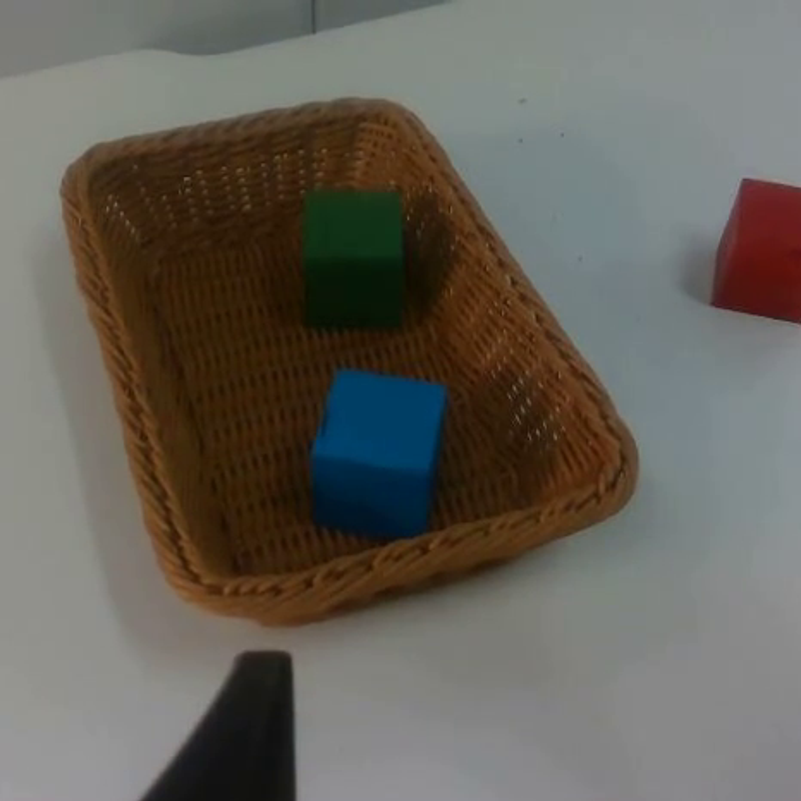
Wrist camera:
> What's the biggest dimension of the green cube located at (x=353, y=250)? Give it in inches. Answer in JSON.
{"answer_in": 2.6}
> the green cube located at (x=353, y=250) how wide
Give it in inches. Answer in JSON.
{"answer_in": 1.9}
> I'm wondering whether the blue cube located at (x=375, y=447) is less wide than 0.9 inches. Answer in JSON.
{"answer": false}
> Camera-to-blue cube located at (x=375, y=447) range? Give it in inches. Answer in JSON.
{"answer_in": 16.8}
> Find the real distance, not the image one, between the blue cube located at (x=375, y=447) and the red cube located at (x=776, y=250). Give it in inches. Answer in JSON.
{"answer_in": 9.7}
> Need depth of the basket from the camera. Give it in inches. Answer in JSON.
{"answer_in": 22.6}
